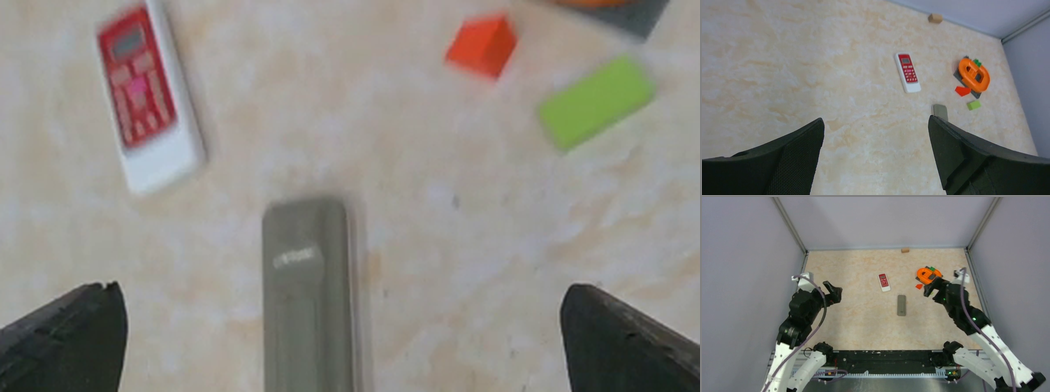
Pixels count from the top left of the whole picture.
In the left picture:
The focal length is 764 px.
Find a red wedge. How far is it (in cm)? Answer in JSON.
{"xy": [481, 42], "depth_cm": 39.2}
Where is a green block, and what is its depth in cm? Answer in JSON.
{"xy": [597, 101], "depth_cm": 37.0}
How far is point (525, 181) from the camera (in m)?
0.387
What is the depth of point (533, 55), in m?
0.401
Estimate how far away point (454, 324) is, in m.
0.385
